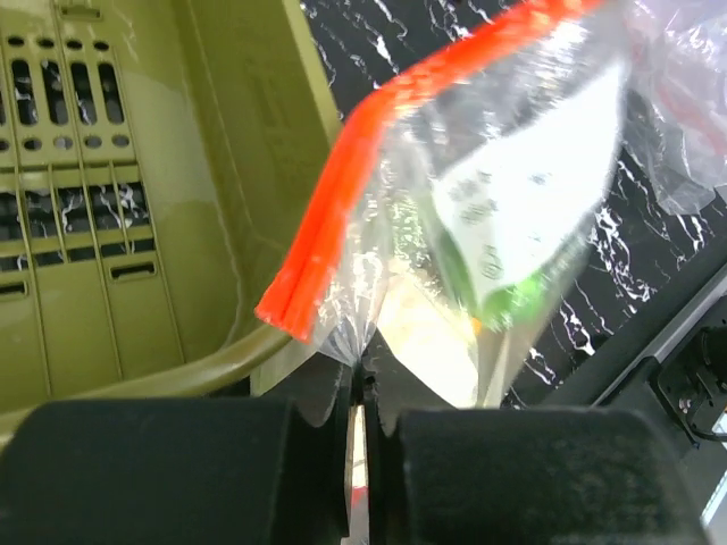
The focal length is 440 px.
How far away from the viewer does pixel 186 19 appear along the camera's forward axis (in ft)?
0.996

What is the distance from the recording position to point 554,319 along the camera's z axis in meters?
0.400

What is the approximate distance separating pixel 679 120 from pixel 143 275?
61.5 centimetres

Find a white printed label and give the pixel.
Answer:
(516, 217)

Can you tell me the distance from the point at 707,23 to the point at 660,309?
1.197 feet

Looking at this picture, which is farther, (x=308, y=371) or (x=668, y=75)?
(x=668, y=75)

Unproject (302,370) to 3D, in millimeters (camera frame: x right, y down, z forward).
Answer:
(-14, 21, 99)

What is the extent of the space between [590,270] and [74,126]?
1.471 feet

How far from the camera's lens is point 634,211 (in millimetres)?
504

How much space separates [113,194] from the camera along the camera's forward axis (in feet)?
0.883

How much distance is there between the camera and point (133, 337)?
0.809 ft

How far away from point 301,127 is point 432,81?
0.186 feet

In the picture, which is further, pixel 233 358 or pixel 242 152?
pixel 242 152

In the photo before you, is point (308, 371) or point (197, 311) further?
point (197, 311)

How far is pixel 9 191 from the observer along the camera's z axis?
24.9 centimetres

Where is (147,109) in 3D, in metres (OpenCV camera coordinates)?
(-0.147, -0.113, 0.297)

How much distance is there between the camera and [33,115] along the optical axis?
272 millimetres

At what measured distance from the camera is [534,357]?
37.5 centimetres
